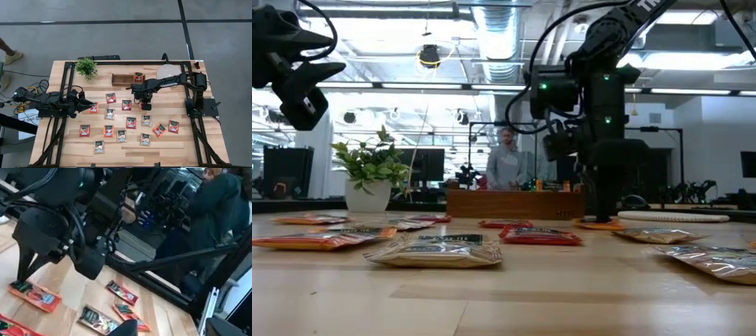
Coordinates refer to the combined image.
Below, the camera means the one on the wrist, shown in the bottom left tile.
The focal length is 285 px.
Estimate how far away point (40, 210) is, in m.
0.364
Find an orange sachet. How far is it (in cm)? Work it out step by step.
Position in the image: (38, 296)
Endpoints: (12, 284), (56, 306)
Span in the image = sqrt((56 - 12)^2 + (306 - 284)^2) = 49 px
True span: about 7.4 cm
Depth = focal length * true span / span in the image = 285 * 7.4 / 49 = 43.0 cm
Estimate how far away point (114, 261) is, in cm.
76.2
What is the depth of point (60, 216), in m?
0.365
